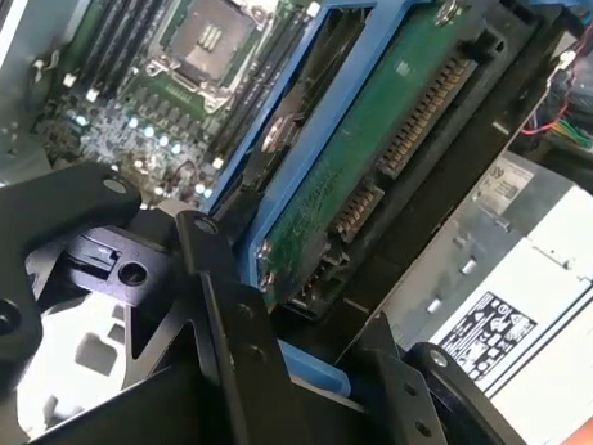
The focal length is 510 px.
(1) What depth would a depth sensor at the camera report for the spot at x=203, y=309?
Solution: 89 mm
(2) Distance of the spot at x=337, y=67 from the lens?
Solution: 149 mm
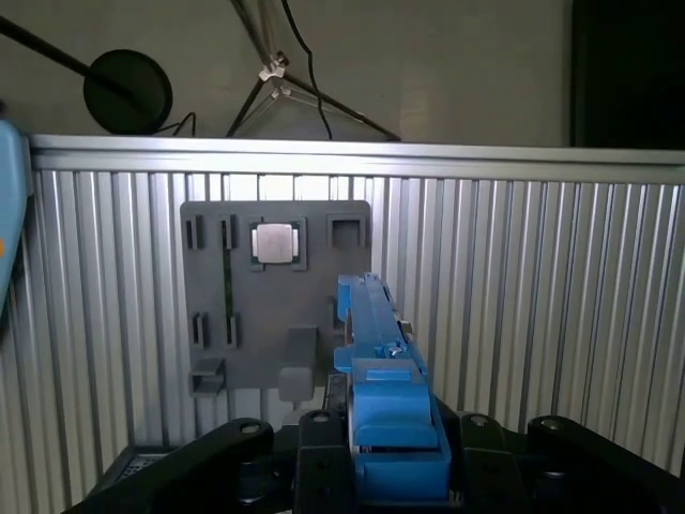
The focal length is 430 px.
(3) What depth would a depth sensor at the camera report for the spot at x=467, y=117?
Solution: 1263 mm
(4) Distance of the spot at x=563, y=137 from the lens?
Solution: 1284 mm
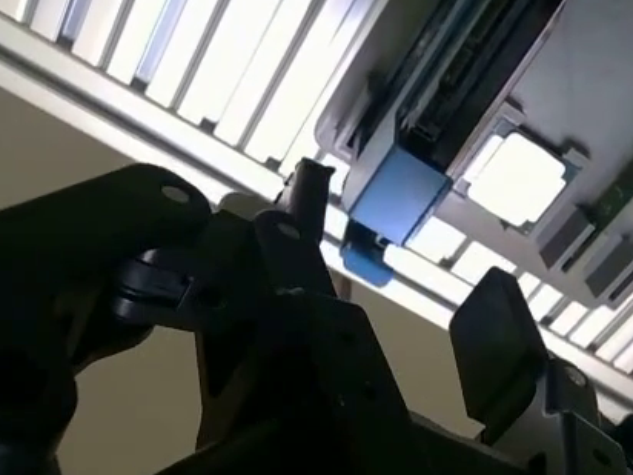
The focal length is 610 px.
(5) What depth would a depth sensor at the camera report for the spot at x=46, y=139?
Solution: 357 mm
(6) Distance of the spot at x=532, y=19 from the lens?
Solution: 157 mm
